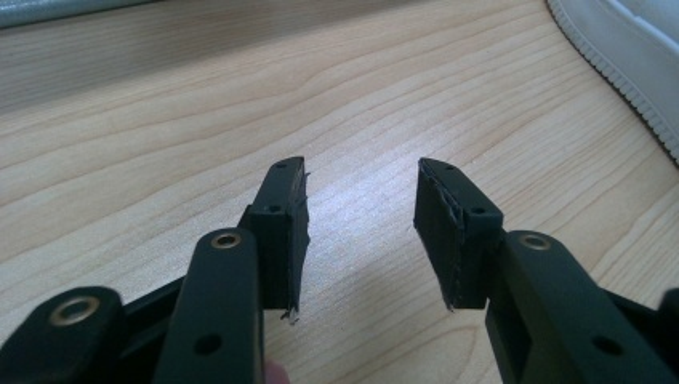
More than 10 in between the camera and the surface at (364, 21)? (Y/N) -> N
For the surface at (550, 31) and the surface at (556, 152), how much farther from the camera is the first in inches? Number only. -> 2.1
For my depth test, please say which of the surface at (652, 197) and the surface at (378, 255) is the farther object. -> surface at (652, 197)
Quick one: depth of the surface at (561, 189) in inches? Number only. -> 6.4
From where this photo was taken, how far away is the surface at (580, 231) in inches? Number only. -> 6.0
Now find how far the surface at (652, 197) is from the surface at (378, 255). (in inches) Number only. -> 5.9
